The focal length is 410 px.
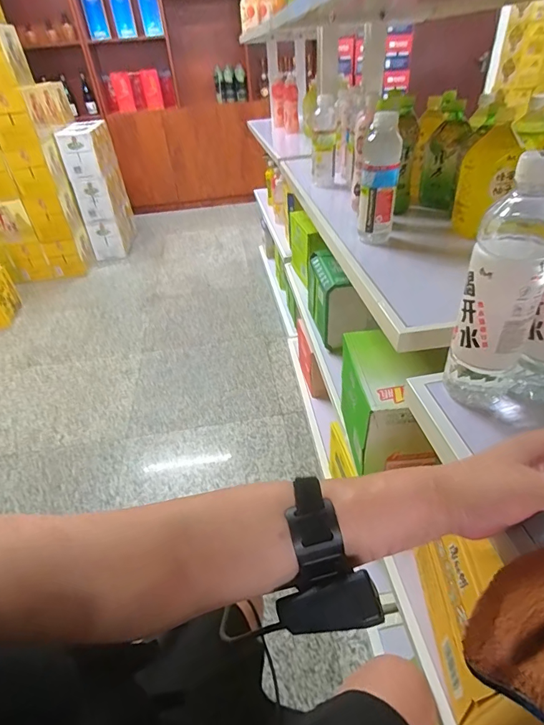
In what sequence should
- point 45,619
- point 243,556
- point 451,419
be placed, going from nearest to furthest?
point 45,619, point 243,556, point 451,419

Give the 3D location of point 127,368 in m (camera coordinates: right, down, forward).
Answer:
(-0.700, 0.033, 2.005)

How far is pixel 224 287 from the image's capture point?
2.731 metres

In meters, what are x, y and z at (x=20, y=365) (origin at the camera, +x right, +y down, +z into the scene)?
(-1.278, 0.019, 2.114)

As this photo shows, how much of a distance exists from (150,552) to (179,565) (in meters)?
0.023

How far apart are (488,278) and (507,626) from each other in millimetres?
261

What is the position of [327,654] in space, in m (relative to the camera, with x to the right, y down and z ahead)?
(0.134, 0.706, 0.953)

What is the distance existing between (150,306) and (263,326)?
0.794m

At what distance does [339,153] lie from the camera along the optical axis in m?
1.271

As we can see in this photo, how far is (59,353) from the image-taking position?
2164 millimetres

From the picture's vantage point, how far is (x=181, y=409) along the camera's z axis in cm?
173.2

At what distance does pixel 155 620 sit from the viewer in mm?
267

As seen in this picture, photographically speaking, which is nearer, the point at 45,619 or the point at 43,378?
the point at 45,619

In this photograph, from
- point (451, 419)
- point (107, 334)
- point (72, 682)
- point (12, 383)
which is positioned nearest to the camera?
point (72, 682)

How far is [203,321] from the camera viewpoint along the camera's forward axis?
2.343m

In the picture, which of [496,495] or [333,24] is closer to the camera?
[496,495]

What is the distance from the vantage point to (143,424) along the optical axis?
1672 mm

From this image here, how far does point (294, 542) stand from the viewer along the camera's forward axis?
290mm

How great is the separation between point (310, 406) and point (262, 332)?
2.222 feet

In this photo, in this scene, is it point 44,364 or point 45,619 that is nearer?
point 45,619

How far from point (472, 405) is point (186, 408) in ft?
4.720

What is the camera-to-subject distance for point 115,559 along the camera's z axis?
0.835 feet

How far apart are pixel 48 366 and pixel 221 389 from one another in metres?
0.923
